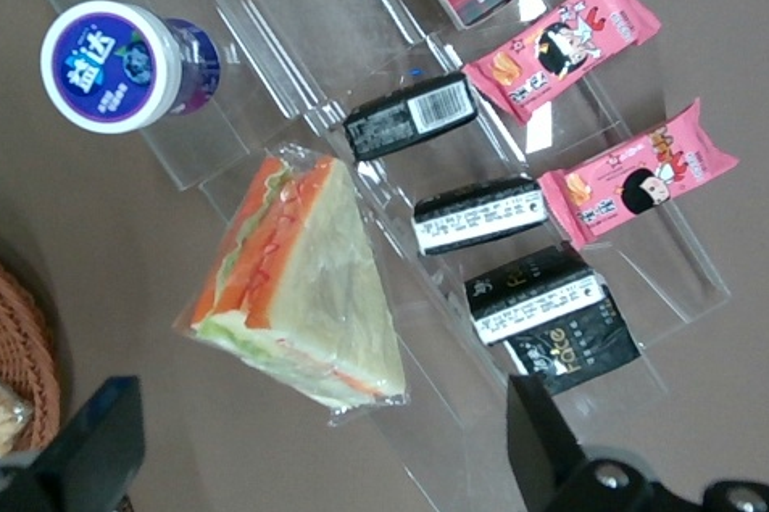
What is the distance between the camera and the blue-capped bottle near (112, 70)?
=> 0.254 metres
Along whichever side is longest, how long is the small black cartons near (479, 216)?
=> 0.073 metres
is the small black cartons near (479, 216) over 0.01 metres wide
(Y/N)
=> Y
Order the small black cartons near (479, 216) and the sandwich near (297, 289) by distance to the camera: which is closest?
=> the sandwich
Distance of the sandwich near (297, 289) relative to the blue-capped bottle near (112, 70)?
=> 0.118 metres
